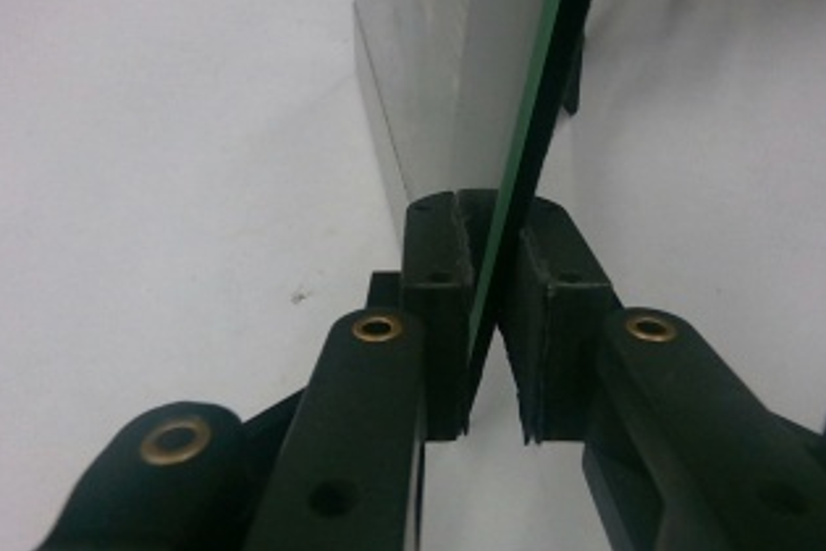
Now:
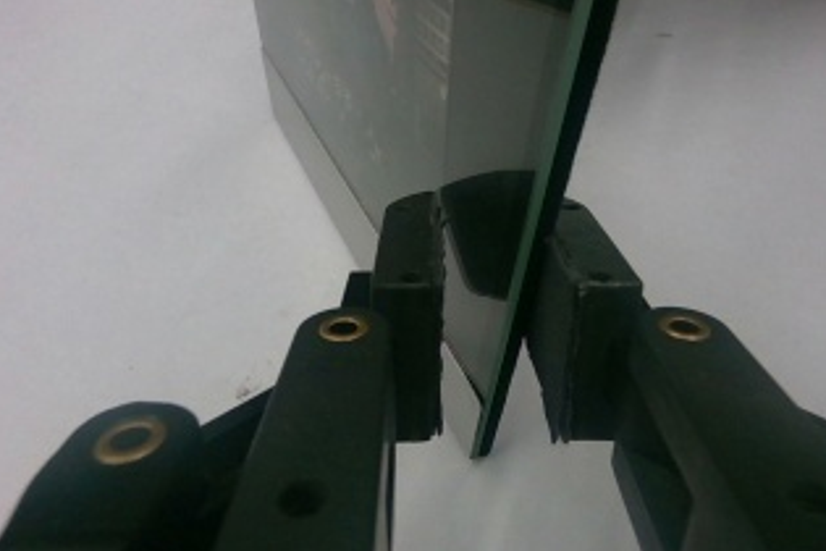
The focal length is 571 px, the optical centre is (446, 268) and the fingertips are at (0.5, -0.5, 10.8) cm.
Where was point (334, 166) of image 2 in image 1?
[387, 129]
